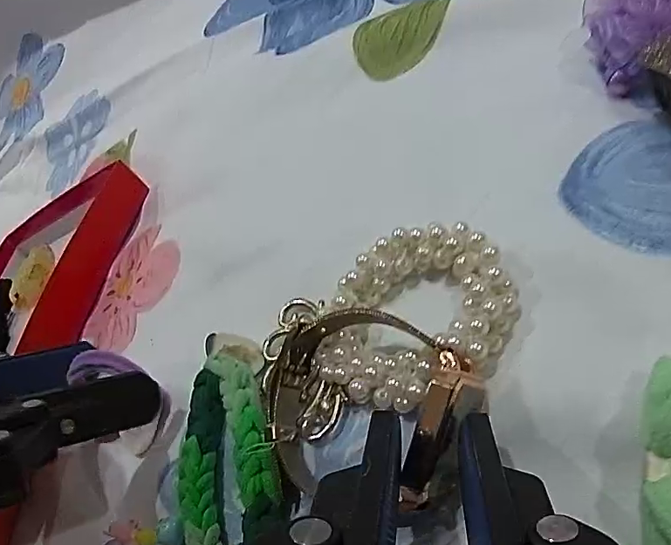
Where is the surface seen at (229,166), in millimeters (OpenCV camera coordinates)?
(-55, -54, 266)

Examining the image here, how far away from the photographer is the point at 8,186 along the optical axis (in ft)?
1.645

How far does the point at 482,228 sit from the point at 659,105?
0.260 ft

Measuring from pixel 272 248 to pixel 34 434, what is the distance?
116 mm

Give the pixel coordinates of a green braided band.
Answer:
(225, 458)

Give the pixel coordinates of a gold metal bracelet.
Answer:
[439, 432]

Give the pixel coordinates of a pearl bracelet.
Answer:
(434, 292)

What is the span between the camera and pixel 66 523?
7.49 inches

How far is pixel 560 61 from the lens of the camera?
0.635ft

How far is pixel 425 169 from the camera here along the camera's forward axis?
0.634 feet

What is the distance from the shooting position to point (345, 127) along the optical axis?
232 mm

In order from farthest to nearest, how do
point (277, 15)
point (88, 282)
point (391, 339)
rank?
point (277, 15)
point (88, 282)
point (391, 339)

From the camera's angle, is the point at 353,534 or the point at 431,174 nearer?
the point at 353,534

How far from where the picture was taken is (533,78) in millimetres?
195

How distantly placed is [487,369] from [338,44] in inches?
8.11

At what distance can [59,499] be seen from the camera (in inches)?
7.93

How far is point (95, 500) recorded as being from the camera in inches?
7.43

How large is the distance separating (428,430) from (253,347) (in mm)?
81

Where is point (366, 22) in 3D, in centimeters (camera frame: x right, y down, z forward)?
(1.3, -13.6, 27.0)

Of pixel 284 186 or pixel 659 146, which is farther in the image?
pixel 284 186
